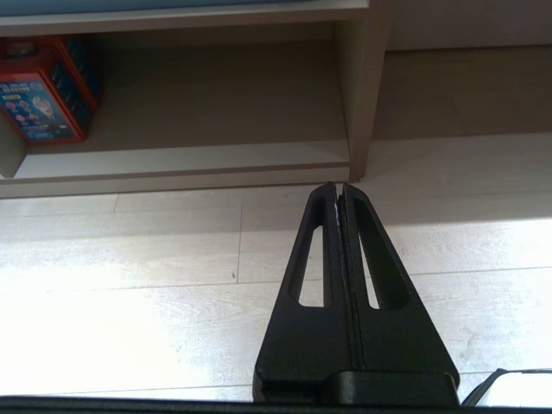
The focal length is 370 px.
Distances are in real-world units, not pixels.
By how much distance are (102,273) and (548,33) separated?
4.706 ft

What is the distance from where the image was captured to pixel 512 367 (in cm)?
63.3

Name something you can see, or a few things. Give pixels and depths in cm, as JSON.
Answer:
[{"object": "pale floor", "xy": [107, 287], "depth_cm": 80.4}]

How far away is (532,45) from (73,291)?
1.47 metres

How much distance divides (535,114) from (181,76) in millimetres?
989

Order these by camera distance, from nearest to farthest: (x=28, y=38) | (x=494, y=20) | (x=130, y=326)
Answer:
1. (x=130, y=326)
2. (x=28, y=38)
3. (x=494, y=20)

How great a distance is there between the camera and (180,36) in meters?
1.11

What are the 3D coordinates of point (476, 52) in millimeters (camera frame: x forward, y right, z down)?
(1149, 643, -495)

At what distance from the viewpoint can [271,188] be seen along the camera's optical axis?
0.92 metres

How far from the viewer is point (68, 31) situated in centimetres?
61.7

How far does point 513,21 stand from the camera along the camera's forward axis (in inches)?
42.79

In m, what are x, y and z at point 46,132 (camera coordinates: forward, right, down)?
(0.921, -0.537, -0.175)

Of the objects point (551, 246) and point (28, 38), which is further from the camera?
point (28, 38)

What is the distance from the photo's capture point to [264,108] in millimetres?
970

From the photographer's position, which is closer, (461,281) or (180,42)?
(461,281)

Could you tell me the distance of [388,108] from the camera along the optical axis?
1.04 meters

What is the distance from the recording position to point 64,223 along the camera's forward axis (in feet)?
2.98

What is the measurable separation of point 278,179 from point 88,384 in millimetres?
557
